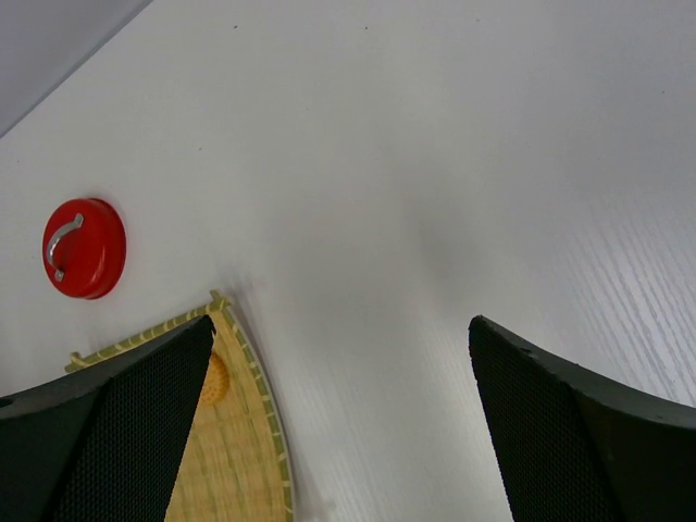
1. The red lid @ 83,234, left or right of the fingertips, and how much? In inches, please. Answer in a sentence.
The left-right offset of the red lid @ 83,234 with respect to the end effector is 10.5 inches left.
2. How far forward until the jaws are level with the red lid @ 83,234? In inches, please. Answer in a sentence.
Counting only the direction the gripper points, the red lid @ 83,234 is ahead of the jaw tips by 8.8 inches.
